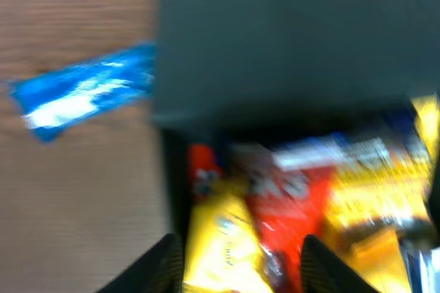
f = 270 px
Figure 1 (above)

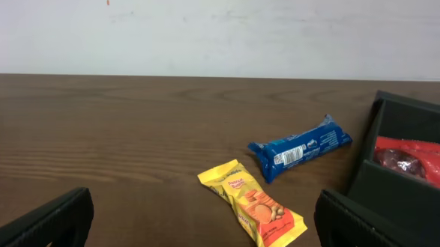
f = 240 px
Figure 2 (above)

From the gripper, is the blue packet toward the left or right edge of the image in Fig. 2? right
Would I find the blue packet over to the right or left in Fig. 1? left
